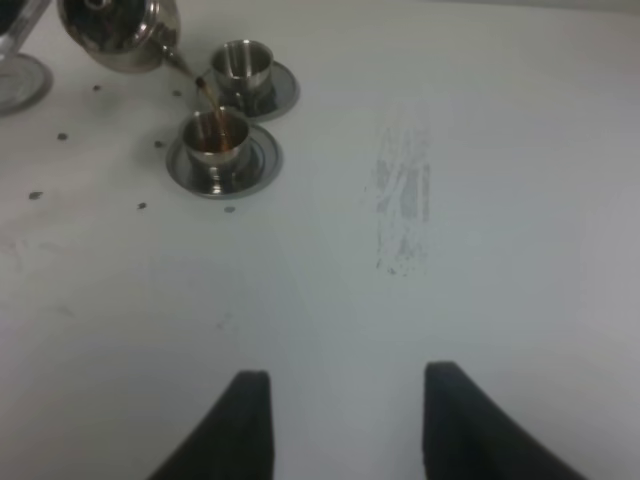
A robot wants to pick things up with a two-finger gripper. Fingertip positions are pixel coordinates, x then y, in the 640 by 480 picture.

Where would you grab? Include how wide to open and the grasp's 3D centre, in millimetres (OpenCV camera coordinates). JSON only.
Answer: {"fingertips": [[171, 168], [269, 150]], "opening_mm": 83, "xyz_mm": [-84, -69, 513]}

